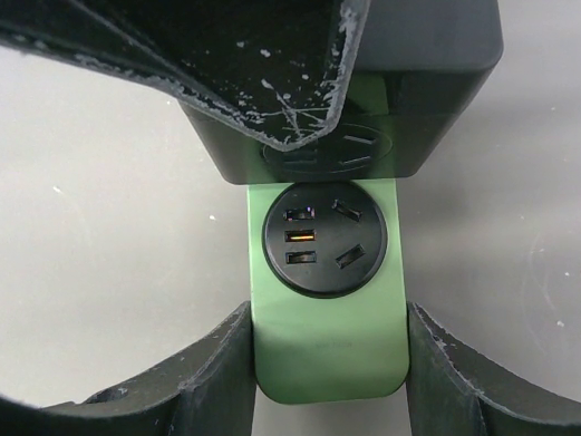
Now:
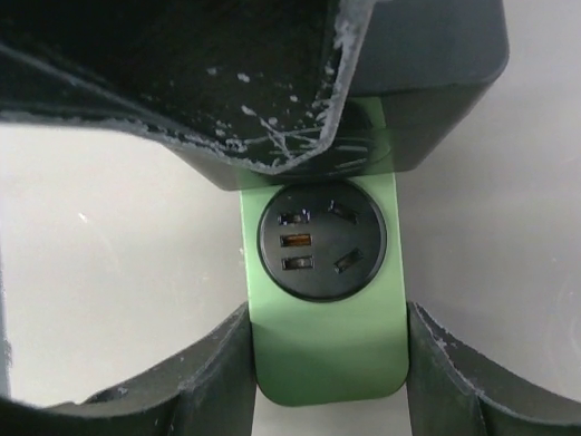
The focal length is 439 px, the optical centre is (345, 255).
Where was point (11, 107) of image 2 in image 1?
moved
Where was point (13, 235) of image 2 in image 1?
out of view
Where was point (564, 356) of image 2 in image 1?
[540, 313]
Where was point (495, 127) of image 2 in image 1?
hidden
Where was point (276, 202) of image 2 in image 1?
moved
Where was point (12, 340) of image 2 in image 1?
out of view
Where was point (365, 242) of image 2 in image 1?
moved
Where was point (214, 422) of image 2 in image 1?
on the gripper
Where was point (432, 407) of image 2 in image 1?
on the gripper
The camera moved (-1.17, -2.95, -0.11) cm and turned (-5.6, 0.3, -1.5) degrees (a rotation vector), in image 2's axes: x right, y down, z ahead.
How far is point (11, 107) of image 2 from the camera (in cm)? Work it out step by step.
Same point in image 1: it moved, so can't triangulate
Depth by eye: about 4.0 cm
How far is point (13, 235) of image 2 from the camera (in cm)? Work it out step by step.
Same point in image 1: out of view, so can't triangulate
Depth by eye: about 16.3 cm
